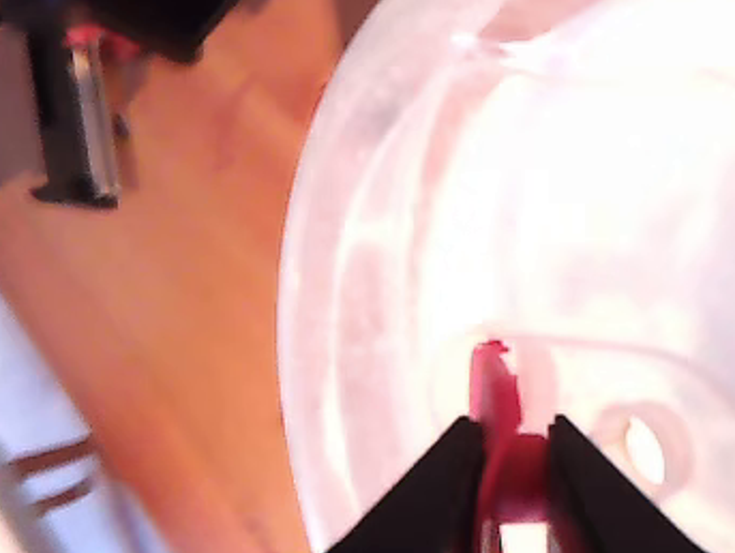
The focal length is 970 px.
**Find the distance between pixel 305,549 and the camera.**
That's 36.0 centimeters.

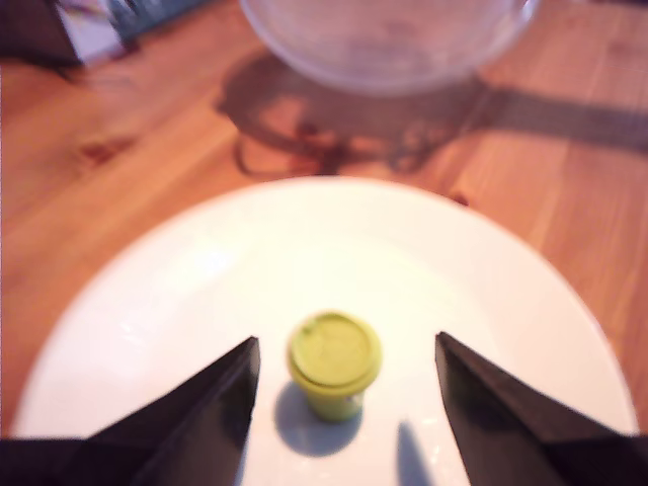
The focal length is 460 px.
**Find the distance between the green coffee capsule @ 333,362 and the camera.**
That's 13.7 centimeters.

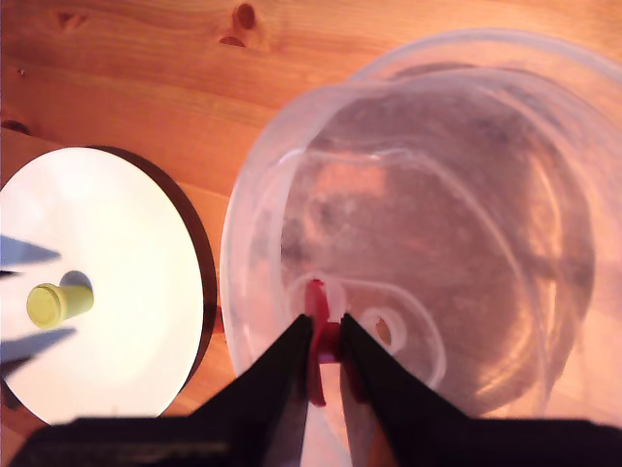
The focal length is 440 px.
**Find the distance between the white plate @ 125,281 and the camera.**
That's 30.9 centimeters.

